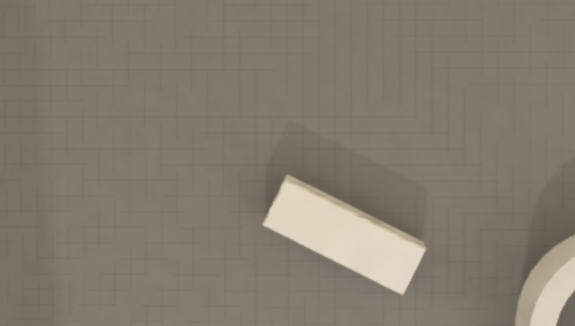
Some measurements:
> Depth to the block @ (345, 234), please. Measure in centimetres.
33.3 centimetres
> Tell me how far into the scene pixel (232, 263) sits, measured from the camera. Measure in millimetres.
356 millimetres
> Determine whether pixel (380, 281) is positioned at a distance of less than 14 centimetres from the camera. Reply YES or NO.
NO
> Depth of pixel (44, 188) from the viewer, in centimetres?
35.9 centimetres
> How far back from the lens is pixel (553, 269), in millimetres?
322 millimetres
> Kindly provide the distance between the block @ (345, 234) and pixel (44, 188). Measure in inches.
6.2 inches
